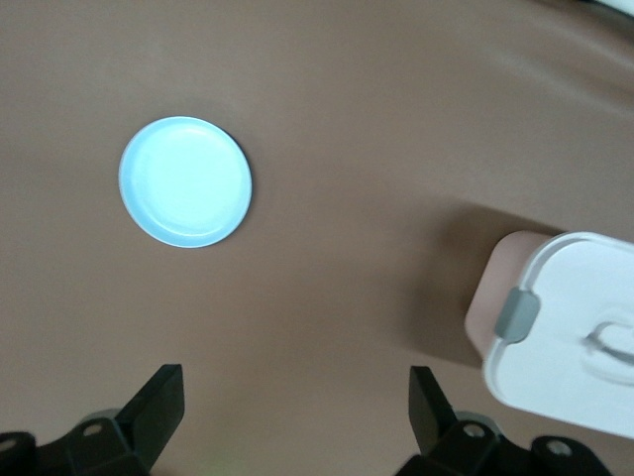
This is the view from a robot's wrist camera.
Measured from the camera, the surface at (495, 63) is 21.1in away.
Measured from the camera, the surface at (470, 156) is 22.3in away.
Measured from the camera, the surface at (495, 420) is 26.5in away.
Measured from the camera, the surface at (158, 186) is 21.9in away.
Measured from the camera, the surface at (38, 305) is 23.6in away.
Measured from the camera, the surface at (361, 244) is 23.3in away.
